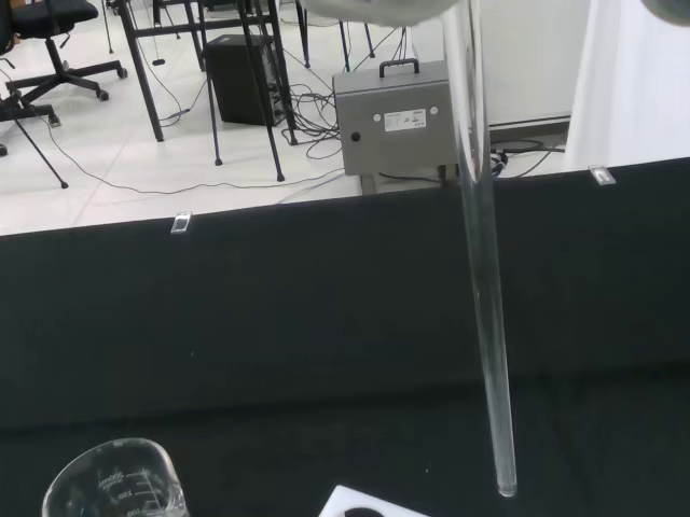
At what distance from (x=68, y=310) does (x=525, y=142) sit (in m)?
2.300

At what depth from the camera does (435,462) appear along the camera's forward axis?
1.511 ft

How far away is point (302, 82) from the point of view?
3.427 meters

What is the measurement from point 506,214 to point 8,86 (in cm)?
362.4

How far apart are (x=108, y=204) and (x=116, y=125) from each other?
877 mm

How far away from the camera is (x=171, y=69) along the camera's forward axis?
3878 mm

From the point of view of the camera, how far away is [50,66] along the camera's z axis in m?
4.016

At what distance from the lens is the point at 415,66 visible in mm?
2270

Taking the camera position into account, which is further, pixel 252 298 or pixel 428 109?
pixel 428 109

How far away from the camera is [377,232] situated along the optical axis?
0.731 meters

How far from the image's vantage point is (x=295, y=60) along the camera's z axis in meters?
3.727

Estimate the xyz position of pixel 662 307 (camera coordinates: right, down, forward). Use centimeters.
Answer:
(27.2, 4.2, 57.6)

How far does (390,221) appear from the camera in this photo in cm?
74.9

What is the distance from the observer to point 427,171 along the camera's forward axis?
8.128 ft

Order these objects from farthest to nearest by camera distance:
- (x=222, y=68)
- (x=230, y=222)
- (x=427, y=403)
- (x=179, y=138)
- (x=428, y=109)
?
(x=179, y=138) > (x=222, y=68) > (x=428, y=109) > (x=230, y=222) > (x=427, y=403)

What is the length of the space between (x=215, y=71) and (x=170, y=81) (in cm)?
95.2

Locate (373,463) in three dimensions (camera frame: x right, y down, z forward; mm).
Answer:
(18, 144, 465)

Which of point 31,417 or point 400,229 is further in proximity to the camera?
point 400,229

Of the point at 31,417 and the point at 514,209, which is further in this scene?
the point at 514,209

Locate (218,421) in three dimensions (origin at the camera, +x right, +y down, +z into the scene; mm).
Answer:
(-101, 127, 515)

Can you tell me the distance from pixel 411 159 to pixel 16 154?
6.284ft

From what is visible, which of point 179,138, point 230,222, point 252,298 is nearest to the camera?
point 252,298

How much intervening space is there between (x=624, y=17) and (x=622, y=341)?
1190 millimetres
